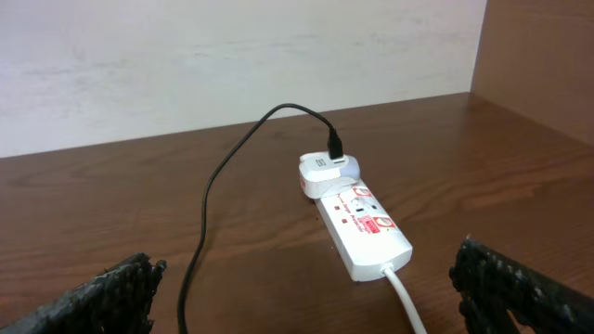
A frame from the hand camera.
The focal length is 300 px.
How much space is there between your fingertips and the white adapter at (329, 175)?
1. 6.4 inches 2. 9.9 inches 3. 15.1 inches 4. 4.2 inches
2.
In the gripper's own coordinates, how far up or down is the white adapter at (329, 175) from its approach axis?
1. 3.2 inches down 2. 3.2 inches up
1.
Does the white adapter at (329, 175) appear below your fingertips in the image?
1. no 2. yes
1.
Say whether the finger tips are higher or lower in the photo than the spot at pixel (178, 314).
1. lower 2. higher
2.
